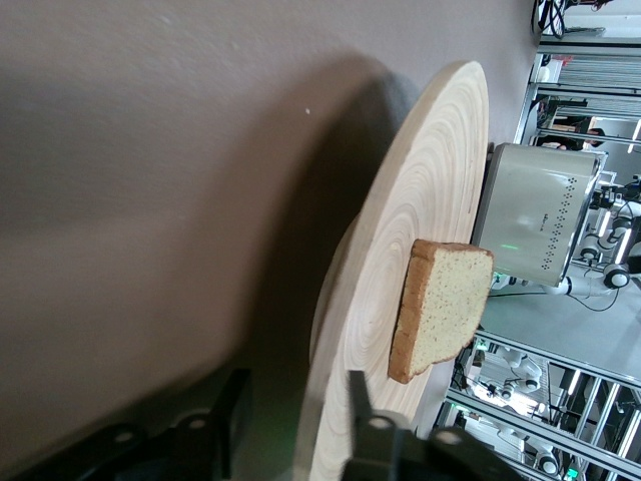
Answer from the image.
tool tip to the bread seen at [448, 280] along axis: 5.5 inches.
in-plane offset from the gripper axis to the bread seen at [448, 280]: Right by 4.2 inches and up by 0.9 inches.
